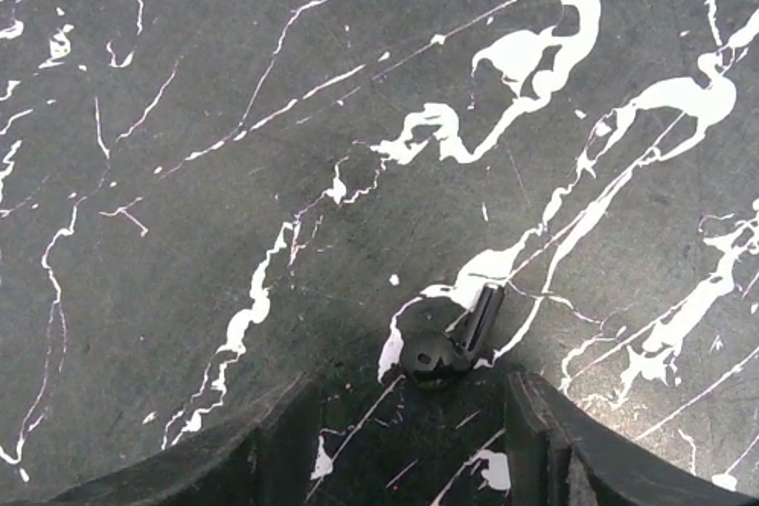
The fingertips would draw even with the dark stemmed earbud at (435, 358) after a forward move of 0.6 centimeters.
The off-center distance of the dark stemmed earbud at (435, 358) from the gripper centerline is 0.6 centimeters to the right.
